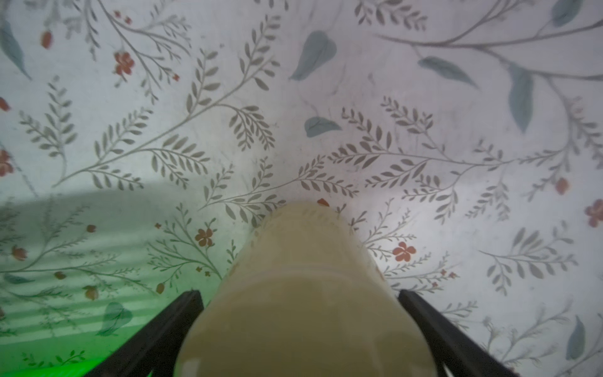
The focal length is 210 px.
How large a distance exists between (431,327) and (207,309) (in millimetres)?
74

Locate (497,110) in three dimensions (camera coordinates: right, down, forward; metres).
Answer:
(0.125, -0.044, 0.132)

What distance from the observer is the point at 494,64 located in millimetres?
128

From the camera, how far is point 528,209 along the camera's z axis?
141 millimetres

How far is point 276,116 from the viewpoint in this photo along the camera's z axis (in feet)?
0.445

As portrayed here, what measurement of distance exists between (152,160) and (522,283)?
27.0 centimetres

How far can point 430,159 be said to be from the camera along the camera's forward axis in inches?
5.43

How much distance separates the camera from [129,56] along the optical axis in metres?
0.132

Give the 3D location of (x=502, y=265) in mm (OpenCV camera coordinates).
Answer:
(143, 53, 148)

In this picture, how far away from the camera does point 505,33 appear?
0.126 meters

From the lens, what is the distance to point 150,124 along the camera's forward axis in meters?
0.138

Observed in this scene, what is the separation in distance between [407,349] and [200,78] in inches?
6.25

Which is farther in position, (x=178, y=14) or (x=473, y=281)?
(x=473, y=281)

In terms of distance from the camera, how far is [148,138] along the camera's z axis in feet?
0.457

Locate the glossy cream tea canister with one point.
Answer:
(303,326)

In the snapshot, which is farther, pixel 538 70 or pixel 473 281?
pixel 473 281

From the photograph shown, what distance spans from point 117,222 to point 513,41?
279 mm

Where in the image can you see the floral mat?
(325, 97)
